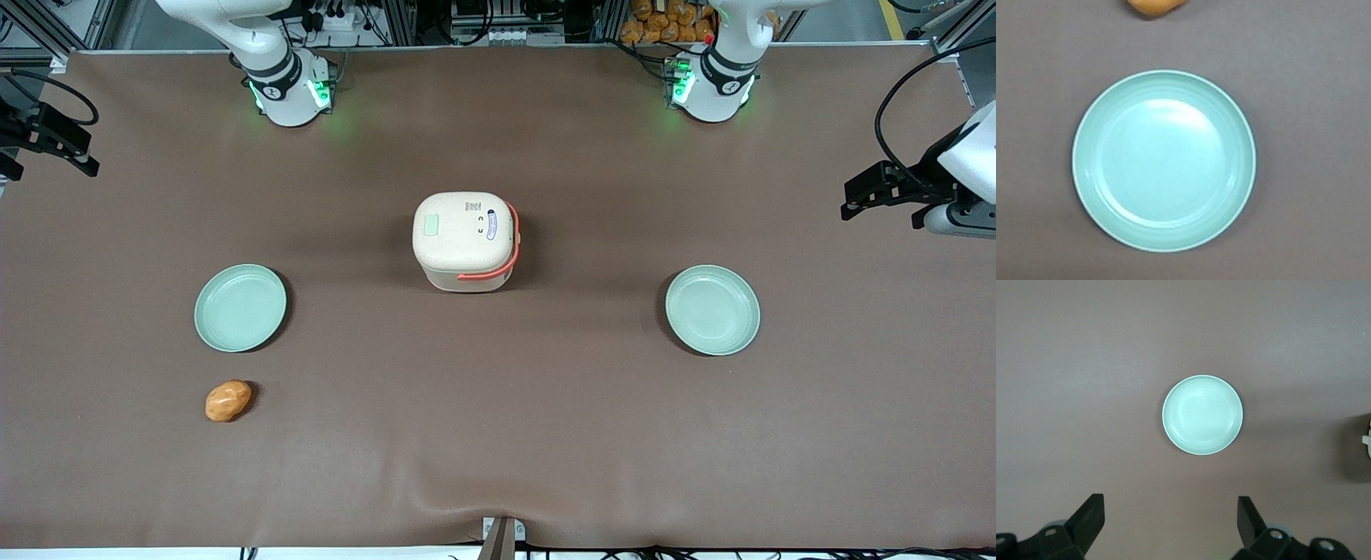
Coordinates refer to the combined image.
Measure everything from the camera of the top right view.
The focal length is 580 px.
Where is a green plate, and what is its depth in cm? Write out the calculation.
Location: (1164, 160)
Opposite edges: (1071, 161), (1256, 161)
Size in the image = 1256 - 1071 = 185 px
Actual size ≈ 20.0 cm
Distance = focal length * actual size / size in the image = 580 * 20.0 / 185 = 62.7 cm
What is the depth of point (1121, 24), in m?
0.640
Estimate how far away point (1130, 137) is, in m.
0.638
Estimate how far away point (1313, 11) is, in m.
0.641
